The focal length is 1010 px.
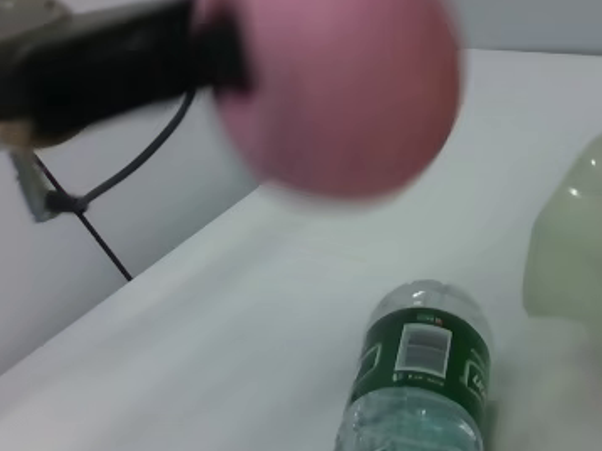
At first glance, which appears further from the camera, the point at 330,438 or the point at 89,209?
the point at 89,209

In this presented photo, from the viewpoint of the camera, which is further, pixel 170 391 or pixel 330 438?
pixel 170 391

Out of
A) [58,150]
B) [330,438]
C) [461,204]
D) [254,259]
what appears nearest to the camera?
[330,438]

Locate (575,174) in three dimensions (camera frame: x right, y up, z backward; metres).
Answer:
(0.131, 0.025, -0.478)

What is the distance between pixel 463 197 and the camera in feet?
2.145

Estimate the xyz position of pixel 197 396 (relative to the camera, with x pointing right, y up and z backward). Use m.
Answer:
(-0.063, -0.104, -0.621)

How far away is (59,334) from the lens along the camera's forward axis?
0.876 meters

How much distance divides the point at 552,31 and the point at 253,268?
0.939 ft

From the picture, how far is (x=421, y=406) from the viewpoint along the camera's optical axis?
396mm

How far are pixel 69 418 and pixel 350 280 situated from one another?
0.214 metres

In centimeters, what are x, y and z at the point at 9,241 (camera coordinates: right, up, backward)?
(-23.4, -1.4, -84.7)

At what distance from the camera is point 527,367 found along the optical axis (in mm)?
469

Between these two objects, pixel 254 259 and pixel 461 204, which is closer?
pixel 461 204

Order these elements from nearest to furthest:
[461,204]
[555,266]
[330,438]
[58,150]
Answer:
[555,266] → [330,438] → [461,204] → [58,150]

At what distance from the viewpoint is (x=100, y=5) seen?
826 millimetres

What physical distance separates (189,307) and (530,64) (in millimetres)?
318

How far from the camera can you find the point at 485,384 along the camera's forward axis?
0.435m

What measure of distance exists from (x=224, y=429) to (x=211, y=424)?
0.016 meters

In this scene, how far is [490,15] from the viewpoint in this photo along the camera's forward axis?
826 mm

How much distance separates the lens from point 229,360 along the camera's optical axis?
2.098 ft

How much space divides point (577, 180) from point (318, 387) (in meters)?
0.183

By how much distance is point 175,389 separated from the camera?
646mm

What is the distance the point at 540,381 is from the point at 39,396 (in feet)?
1.385
